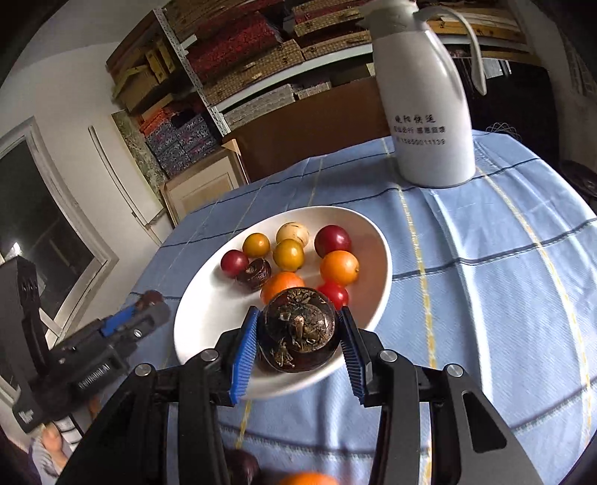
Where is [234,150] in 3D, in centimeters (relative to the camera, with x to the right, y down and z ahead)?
(-34.0, -53.6, 107.4)

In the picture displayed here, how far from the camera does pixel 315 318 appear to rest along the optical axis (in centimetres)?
10.3

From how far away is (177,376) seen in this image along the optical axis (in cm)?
6.6

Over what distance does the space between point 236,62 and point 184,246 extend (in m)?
0.914

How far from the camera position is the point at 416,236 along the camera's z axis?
242 mm

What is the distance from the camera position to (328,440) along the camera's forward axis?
0.130 metres

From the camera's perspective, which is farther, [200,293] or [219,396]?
[200,293]

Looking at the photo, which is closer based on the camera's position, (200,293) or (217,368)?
(217,368)

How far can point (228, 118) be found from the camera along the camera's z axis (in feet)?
3.454

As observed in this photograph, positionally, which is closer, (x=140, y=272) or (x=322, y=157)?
(x=322, y=157)

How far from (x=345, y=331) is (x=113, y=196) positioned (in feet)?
4.980

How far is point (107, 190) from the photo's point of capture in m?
0.973

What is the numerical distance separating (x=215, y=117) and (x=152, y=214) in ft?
2.474

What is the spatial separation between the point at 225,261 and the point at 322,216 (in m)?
0.141

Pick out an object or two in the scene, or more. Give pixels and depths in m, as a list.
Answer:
- plate (209, 317): 0.267 m

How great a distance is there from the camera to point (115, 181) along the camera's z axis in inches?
39.95

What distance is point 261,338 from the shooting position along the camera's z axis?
10.6 centimetres

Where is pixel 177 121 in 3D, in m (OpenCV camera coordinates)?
(-0.806, -0.873, 1.167)
